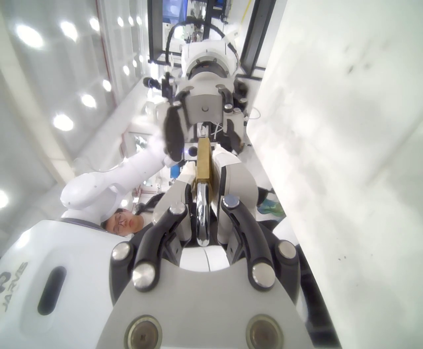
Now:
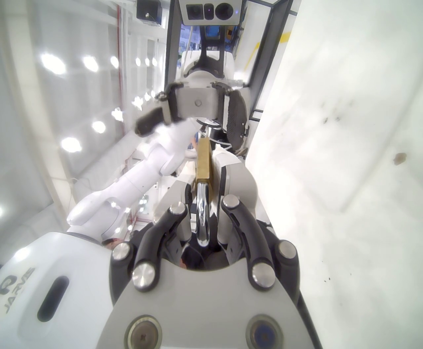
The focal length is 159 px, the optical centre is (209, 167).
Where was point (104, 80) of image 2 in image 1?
[86, 47]
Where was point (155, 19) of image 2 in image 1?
out of view
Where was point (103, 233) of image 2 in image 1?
[103, 215]
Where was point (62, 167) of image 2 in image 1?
[59, 147]
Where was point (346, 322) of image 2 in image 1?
[363, 304]
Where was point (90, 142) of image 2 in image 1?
[82, 118]
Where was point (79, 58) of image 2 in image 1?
[56, 25]
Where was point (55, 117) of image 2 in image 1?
[41, 95]
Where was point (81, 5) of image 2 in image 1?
out of view
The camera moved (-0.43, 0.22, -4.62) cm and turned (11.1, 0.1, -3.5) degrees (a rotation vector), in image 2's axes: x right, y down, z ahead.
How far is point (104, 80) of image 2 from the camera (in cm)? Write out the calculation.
In image 1: (86, 47)
Lens distortion: too large to triangulate
Estimated depth ≈ 401.3 cm
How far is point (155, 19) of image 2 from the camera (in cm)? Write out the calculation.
In image 1: out of view, so can't triangulate
Estimated depth ≈ 339.3 cm
